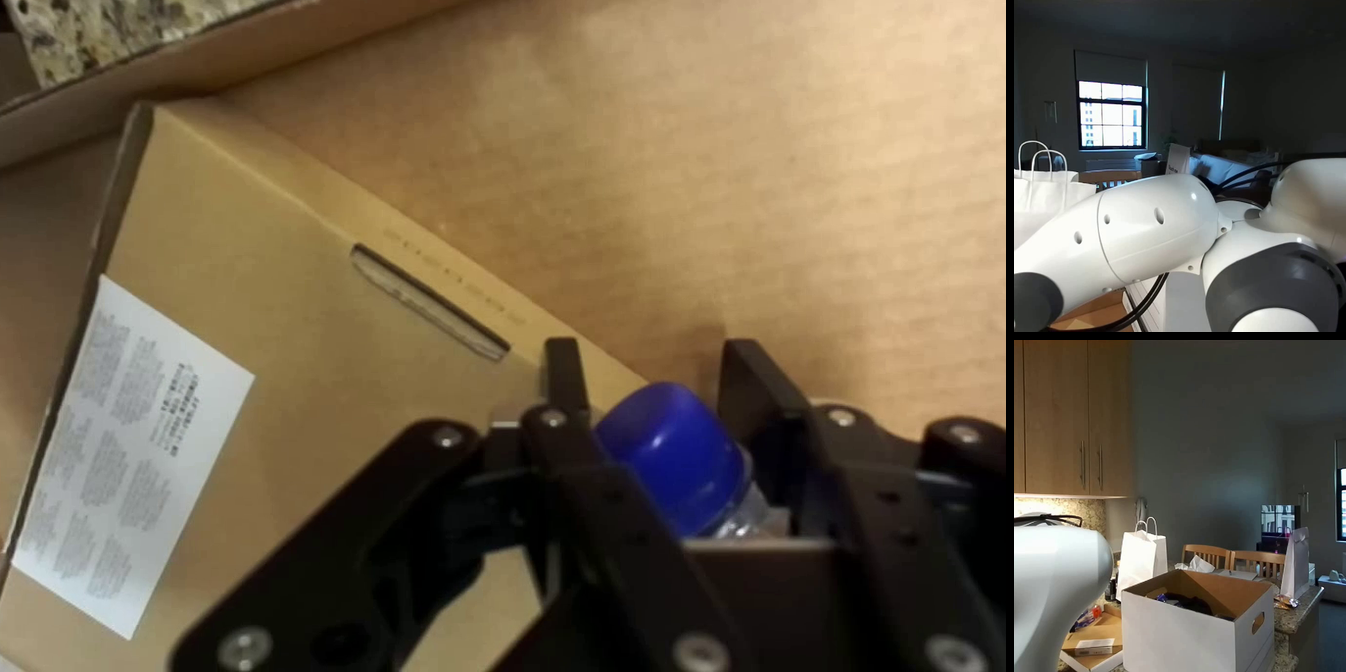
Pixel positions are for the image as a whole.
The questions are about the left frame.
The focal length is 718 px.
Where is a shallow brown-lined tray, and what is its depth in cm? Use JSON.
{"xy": [826, 161], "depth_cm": 16.4}
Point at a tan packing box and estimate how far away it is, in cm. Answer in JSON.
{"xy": [310, 437], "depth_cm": 19.0}
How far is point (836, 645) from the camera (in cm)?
8.1
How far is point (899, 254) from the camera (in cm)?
16.7
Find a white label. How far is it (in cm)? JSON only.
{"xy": [132, 456], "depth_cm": 20.6}
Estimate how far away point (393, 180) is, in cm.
19.3
